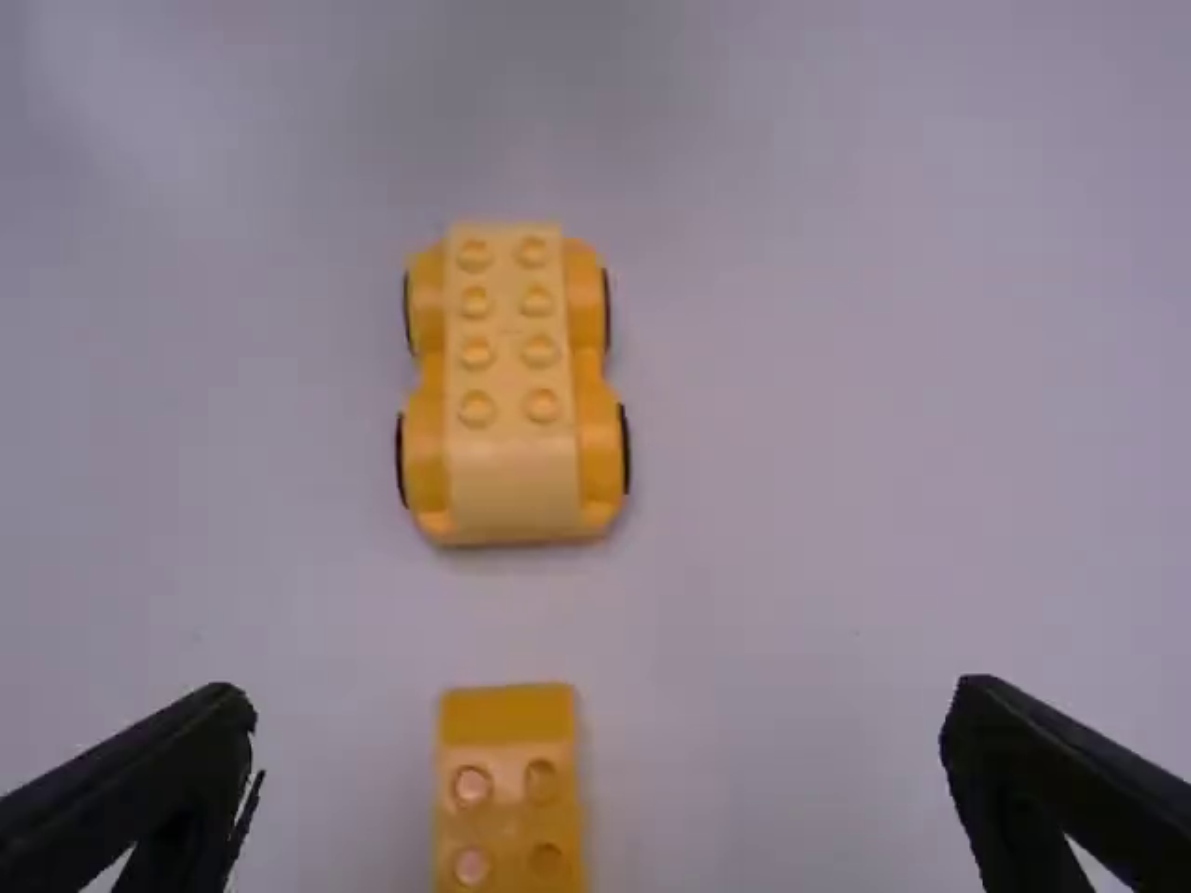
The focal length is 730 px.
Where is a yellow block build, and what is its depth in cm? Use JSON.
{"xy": [510, 426], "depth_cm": 18.0}
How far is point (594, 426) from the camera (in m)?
0.188
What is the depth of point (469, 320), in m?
0.193
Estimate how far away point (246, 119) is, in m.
0.272
